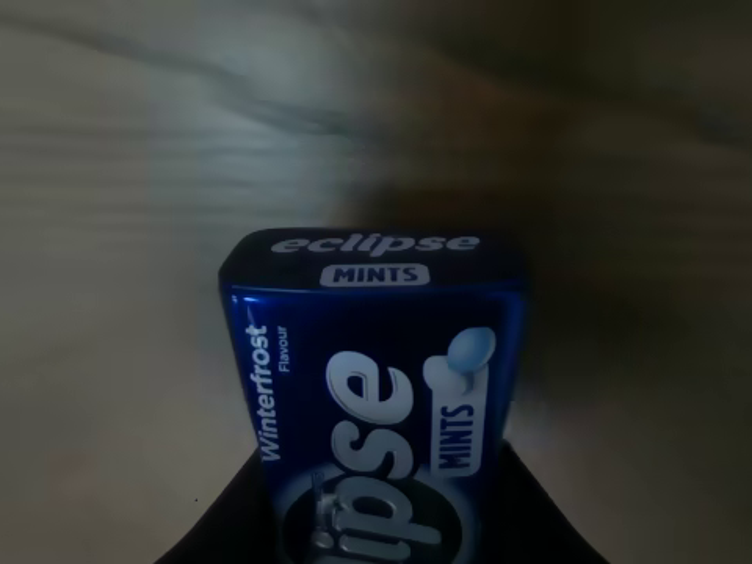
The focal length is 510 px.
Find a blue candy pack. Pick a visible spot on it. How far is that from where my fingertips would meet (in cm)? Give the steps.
Where the fingertips would meet: pixel (396, 444), depth ≈ 9.9 cm
Blue candy pack: pixel (375, 315), depth ≈ 5.9 cm
Ahead = object depth − fingertip depth = 5.9 − 9.9 = -4.0 cm
Right of the fingertips ≈ -0.3 cm
Down from the fingertips ≈ -2.7 cm
Total distance = √(ahead² + right² + down²) = √((-4.0)² + (-0.3)² + (-2.7)²) = 4.8 cm
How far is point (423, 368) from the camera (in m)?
0.061
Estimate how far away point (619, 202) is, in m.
0.107
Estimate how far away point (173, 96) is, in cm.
10.5
